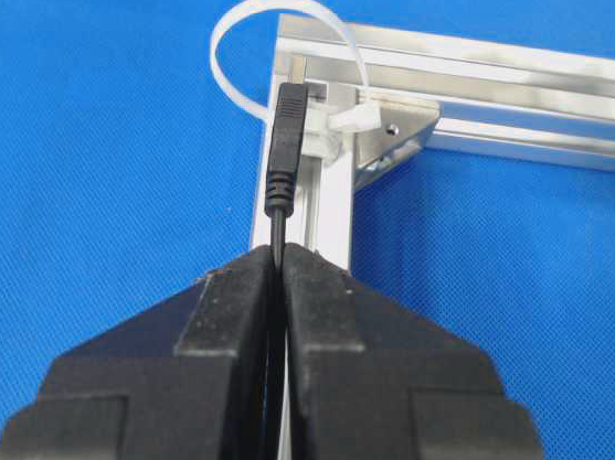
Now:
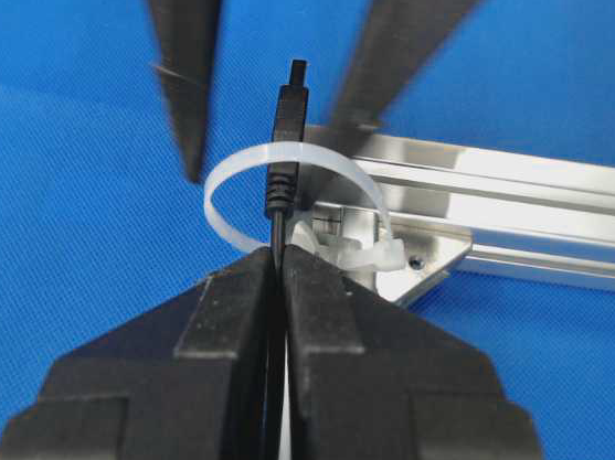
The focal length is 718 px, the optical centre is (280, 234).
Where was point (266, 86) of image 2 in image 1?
hidden
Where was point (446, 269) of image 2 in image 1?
[418, 141]
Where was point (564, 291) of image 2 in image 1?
[528, 168]
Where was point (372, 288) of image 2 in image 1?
[350, 149]
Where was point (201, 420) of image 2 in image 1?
on the gripper
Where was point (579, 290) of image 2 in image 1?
[541, 168]
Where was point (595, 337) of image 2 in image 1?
[555, 206]
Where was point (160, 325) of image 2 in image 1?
on the gripper
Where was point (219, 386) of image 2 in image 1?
on the gripper
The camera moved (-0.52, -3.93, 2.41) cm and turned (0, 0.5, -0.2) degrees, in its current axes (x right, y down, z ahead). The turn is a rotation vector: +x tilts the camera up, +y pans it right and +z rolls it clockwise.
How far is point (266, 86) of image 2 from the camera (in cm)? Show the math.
Match in image 1: hidden, so can't triangulate
Estimated depth: about 25.0 cm
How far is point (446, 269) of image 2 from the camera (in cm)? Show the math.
Match in image 1: (418, 141)
Lens distortion: small
Corrected for the turn = (418, 141) rotated by (0, -0.5, 0.2) degrees = (412, 142)
Parallax in y = 142 - 269 = -127 px
Pixels from centre = 142 - 234 = -92 px
Depth = (focal length * move down - pixels from centre * move ahead) / parallax = (718 * (-3.93) - (-92) * 2.41) / (-127) = (-2821.74 - (-221.72)) / (-127) = -2600.02 / (-127) = 20.5 cm
